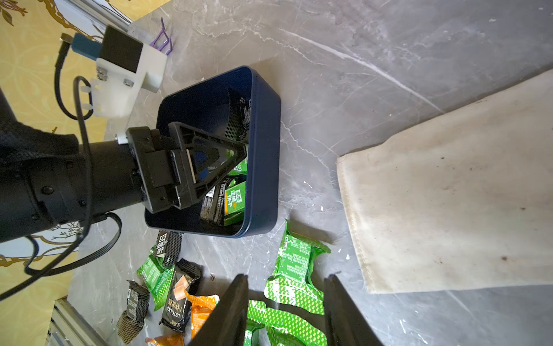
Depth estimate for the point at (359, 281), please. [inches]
7.6 in
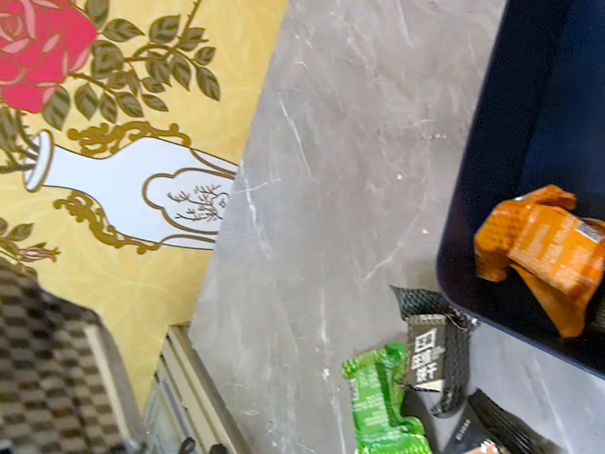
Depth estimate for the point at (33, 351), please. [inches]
4.1 in
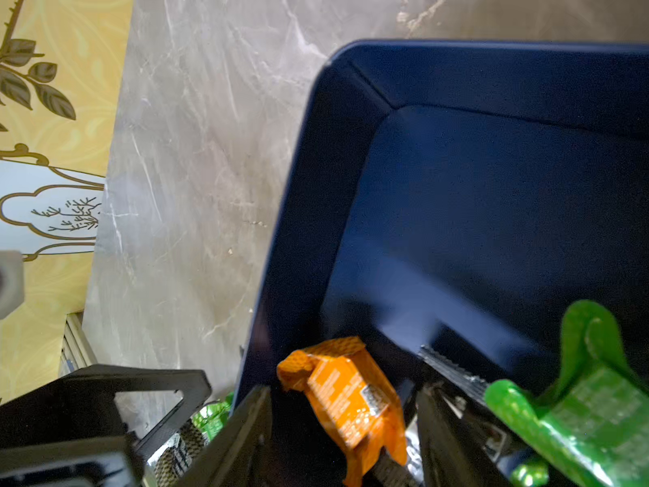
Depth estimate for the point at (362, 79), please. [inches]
4.9 in
